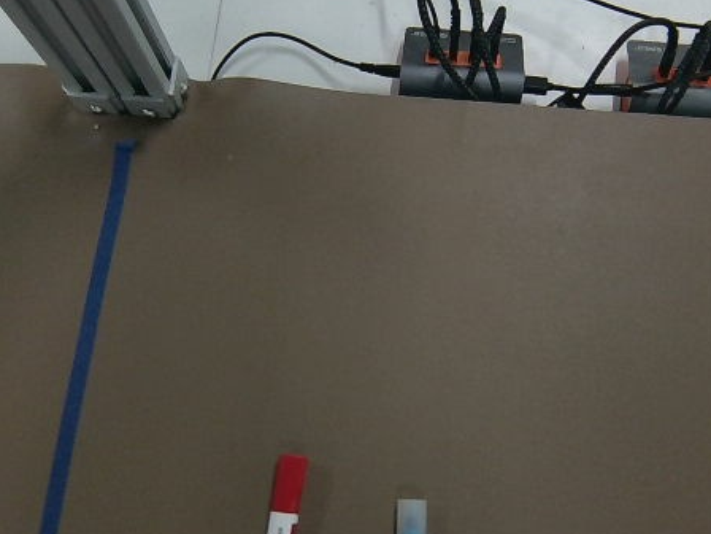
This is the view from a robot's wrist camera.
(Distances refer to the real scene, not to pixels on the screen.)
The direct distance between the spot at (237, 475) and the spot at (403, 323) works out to 12.8 cm.
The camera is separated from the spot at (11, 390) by 42.8 cm.
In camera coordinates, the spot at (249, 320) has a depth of 43.4 cm.
